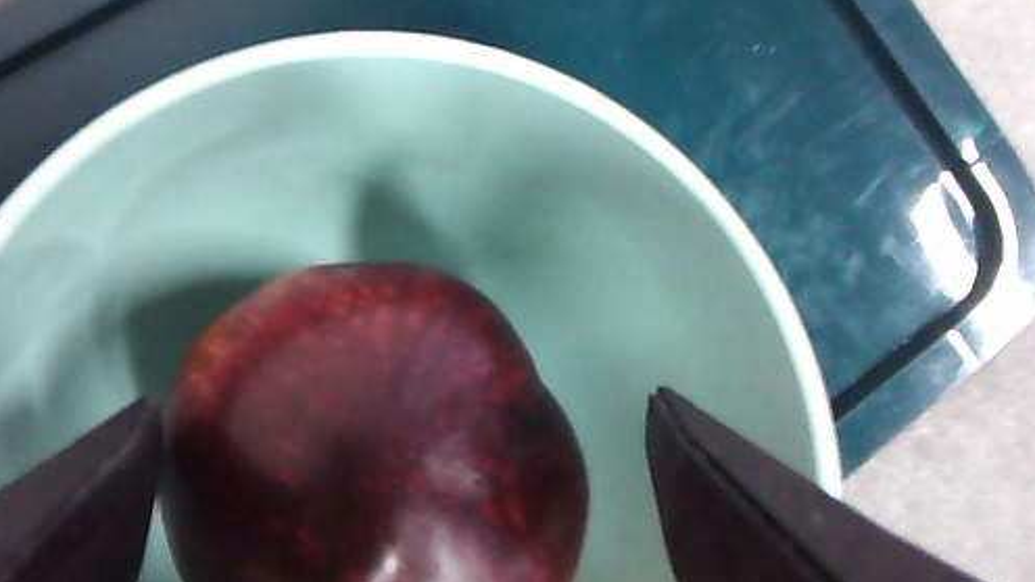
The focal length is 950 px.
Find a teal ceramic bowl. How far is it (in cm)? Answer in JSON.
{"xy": [40, 243], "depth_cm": 12.3}
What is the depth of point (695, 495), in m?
0.104
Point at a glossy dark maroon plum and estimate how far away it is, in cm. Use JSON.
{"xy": [376, 472], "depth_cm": 11.0}
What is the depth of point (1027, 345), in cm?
20.4
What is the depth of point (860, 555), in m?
0.081
